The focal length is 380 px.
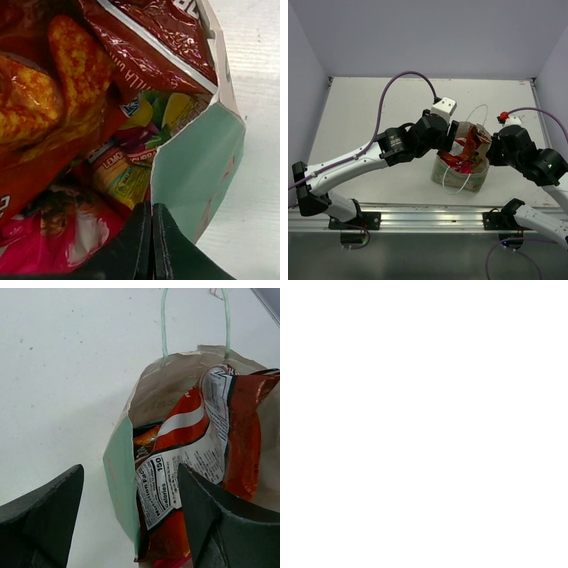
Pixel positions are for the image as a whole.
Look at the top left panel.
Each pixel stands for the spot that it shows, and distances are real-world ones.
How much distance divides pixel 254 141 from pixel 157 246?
283mm

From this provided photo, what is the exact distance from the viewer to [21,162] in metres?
0.14

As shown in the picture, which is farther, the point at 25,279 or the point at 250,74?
the point at 250,74

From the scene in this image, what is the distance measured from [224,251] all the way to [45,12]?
0.996 ft

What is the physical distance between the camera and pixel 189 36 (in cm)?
14.2

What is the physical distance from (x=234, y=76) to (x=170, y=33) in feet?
0.77

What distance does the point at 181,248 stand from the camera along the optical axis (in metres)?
0.10

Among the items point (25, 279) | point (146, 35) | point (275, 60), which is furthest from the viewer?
point (275, 60)

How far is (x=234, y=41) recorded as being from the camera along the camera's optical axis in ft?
1.19

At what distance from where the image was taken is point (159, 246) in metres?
0.10

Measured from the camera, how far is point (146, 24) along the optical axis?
13.9 centimetres

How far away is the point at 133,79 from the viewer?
14.2 cm

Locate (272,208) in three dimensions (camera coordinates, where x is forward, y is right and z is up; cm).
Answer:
(35.7, 12.8, -6.6)

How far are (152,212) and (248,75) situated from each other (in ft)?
0.86

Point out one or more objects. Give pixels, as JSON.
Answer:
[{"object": "pink packet", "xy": [47, 237]}]

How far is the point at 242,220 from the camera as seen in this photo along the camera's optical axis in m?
0.36

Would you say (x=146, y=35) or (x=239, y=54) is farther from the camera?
(x=239, y=54)

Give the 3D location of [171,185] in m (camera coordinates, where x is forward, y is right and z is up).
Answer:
(0.142, 0.012, -0.017)
